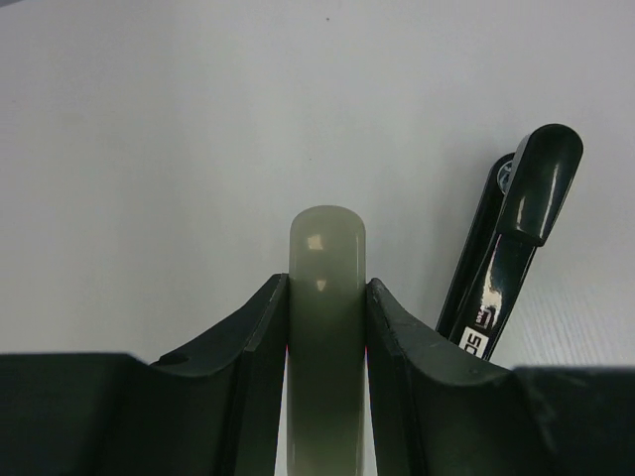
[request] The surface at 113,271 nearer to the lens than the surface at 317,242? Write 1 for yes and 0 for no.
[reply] 0
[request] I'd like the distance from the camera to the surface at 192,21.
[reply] 330 mm
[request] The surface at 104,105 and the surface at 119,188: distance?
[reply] 79 mm
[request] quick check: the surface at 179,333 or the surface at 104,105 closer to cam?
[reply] The surface at 179,333
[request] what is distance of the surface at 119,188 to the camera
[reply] 306 mm
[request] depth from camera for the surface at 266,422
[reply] 99 mm
